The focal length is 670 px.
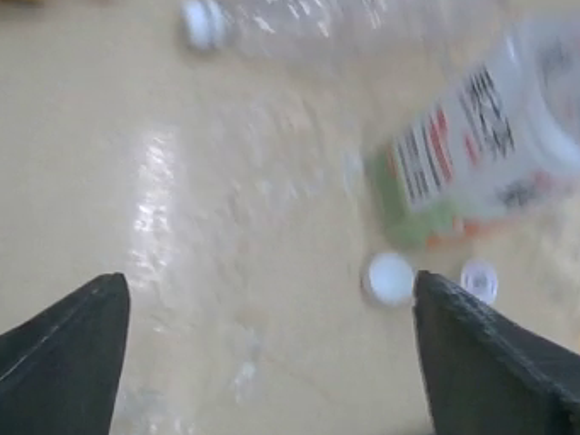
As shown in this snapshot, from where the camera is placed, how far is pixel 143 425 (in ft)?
1.214

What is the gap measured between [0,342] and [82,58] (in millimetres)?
354

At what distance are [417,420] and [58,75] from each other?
1.021 feet

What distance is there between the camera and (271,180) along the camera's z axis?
43.8 centimetres

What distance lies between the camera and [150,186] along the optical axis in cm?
41.2

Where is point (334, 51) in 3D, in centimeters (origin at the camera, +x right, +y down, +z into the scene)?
(3.2, -12.0, 48.4)

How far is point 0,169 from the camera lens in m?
0.387

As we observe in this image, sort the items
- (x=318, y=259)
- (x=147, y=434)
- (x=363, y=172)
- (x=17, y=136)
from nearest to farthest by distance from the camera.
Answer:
1. (x=147, y=434)
2. (x=17, y=136)
3. (x=318, y=259)
4. (x=363, y=172)

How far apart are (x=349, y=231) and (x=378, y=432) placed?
0.417 ft

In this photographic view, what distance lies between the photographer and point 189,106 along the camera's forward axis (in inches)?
17.15

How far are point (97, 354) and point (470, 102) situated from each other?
274mm

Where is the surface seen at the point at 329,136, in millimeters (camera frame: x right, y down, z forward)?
(27, -55, 461)

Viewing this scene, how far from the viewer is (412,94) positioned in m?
0.493

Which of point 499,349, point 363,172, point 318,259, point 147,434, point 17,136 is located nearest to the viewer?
point 499,349

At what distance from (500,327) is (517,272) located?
0.387 metres

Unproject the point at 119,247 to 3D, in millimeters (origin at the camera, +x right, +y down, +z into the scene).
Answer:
(-101, 18, 395)

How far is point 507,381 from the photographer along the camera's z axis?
0.297 feet

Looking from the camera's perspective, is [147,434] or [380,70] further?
[380,70]

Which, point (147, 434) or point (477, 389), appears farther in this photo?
point (147, 434)

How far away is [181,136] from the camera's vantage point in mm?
428

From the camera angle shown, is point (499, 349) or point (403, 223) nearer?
point (499, 349)

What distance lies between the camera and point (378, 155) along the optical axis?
1.476 ft

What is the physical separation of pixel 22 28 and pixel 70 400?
0.368m
